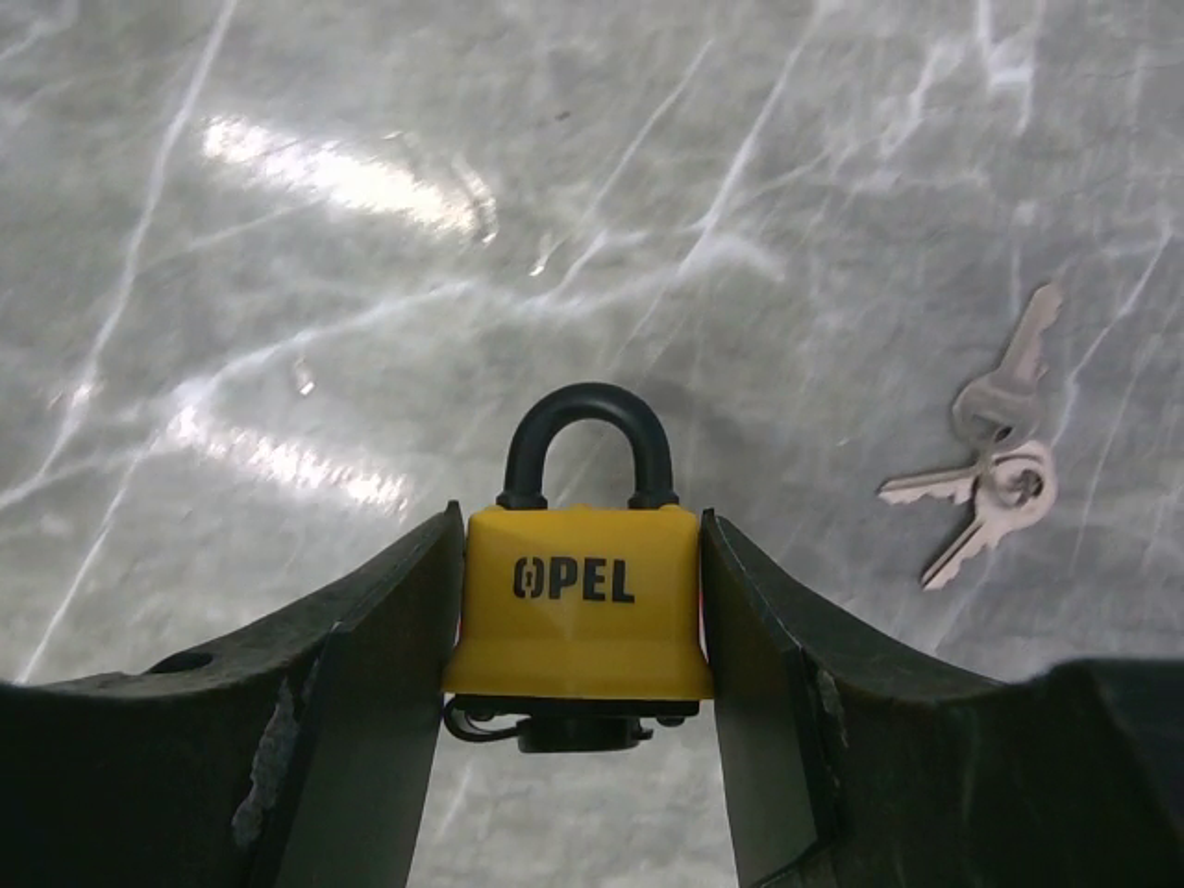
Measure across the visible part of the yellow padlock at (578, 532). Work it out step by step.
True size ≈ 7.0 cm
Edge pixels: (578, 383), (578, 750)
Apparent size = 750 - 383 = 367 px
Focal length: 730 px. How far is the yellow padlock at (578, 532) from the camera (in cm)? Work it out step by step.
Depth = focal length * true size / apparent size = 730 * 7.0 / 367 = 13.9 cm
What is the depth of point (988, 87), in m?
0.156
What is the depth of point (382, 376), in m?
0.180
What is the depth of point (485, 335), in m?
0.176
